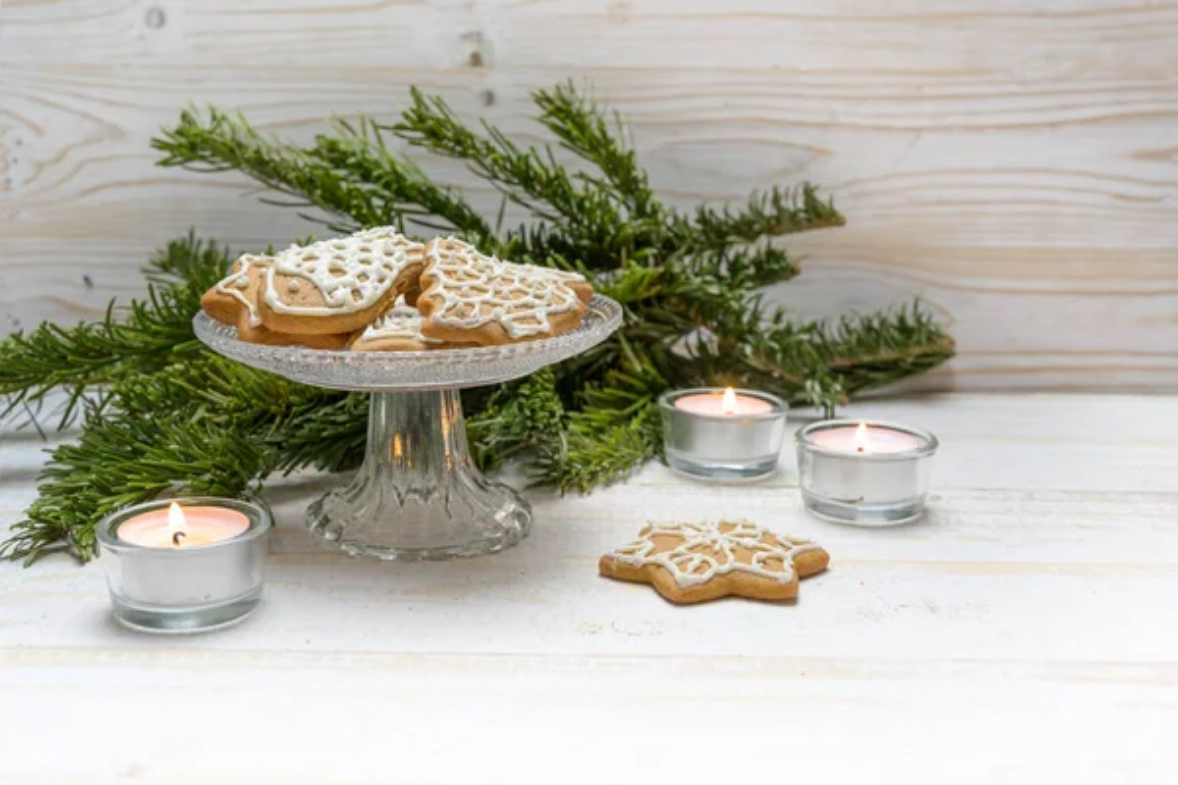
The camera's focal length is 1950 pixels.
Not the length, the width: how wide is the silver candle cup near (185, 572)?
Maybe 1.9 inches.
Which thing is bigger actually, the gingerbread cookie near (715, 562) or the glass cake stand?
In real life, the glass cake stand.
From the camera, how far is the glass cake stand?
Looks like 26.3 inches.
